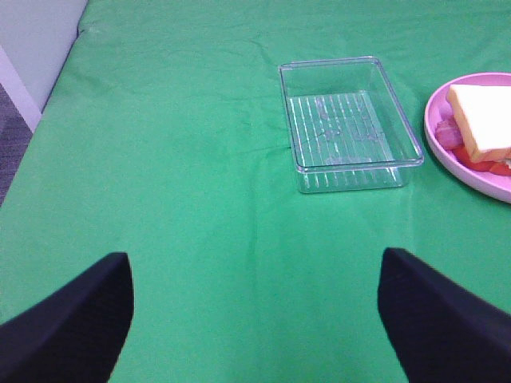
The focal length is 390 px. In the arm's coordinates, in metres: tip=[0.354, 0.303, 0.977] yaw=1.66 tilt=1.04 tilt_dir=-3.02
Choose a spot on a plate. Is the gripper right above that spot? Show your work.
Plate: at (493, 185)
Where the gripper would land: below the image
Offset right in the image: about 0.245 m
Offset up in the image: about 0.197 m
Image right, in the arm's axes = (cos(yaw), sin(yaw)) = (cos(1.66), sin(1.66)) = (-0.089, 0.996)
Image up, in the arm's axes = (-sin(yaw), cos(yaw)) = (-0.996, -0.089)
Move = offset right * image right + offset up * image up = 0.245 * (-0.089, 0.996) + 0.197 * (-0.996, -0.089) = (-0.218, 0.226) m
Target = tip + move = (0.354, 0.303) + (-0.218, 0.226) = (0.136, 0.529) m
Distance to move = sqrt((-0.218)^2 + 0.226^2) = 0.314 m
Lined up (within 0.02 m)? 0.314 >= 0.02, so no
